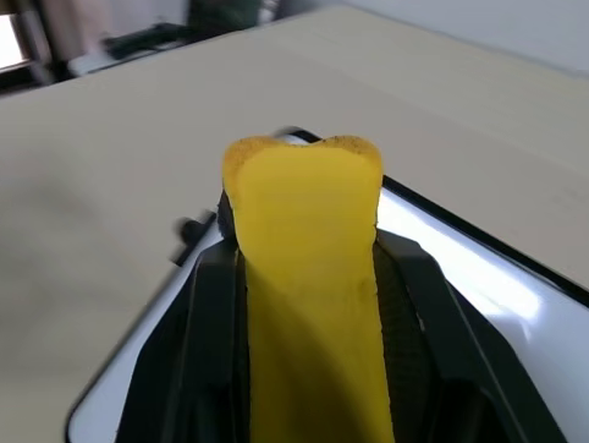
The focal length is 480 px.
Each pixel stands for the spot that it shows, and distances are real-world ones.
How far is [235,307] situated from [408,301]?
2.6 centimetres

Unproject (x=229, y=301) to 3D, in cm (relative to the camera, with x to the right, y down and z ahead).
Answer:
(-1.0, 1.2, 7.1)

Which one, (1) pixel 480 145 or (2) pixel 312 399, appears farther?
(1) pixel 480 145

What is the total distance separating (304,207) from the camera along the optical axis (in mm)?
89

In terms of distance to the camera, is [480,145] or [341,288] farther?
[480,145]

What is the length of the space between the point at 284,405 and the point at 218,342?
24 mm

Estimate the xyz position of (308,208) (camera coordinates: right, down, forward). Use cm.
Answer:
(0.2, -0.2, 8.9)

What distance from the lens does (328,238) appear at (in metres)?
0.09

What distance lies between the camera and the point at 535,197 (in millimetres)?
377

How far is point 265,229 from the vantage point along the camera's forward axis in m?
0.09

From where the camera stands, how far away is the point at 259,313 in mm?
84

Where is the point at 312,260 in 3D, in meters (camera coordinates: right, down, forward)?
(0.003, 0.007, 0.086)

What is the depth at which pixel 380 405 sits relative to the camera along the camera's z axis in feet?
0.26

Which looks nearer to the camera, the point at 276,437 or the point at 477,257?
the point at 276,437

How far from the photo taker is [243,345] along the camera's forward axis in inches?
2.75

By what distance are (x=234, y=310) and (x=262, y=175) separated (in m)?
0.03

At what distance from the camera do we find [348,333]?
8.4cm

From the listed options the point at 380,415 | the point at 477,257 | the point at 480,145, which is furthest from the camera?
the point at 480,145

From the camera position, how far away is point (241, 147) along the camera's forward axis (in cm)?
9.8

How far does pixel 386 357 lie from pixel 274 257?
0.082 feet

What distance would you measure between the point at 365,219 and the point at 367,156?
0.50 inches

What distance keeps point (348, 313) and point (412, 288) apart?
15 millimetres

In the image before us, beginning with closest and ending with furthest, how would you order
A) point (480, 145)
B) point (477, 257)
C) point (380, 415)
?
point (380, 415) → point (477, 257) → point (480, 145)
